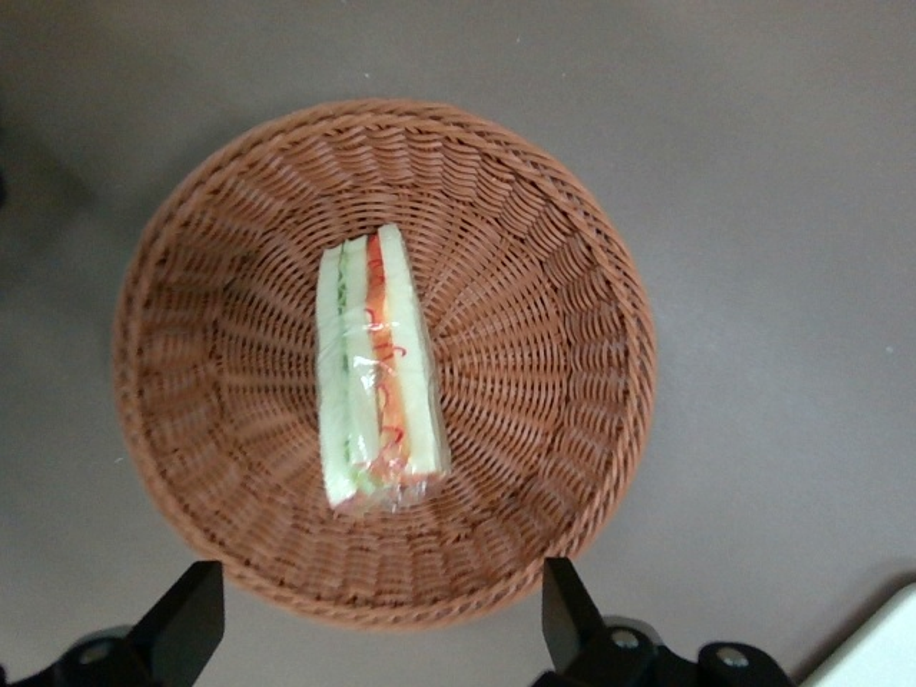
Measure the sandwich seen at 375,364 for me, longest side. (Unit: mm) 146 millimetres
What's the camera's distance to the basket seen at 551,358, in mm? 339 millimetres
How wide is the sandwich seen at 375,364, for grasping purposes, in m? 0.055 metres
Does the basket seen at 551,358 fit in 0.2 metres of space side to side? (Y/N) N
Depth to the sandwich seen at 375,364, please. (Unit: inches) 10.1 inches
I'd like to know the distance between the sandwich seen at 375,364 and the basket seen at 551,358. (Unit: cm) 12.6 centimetres
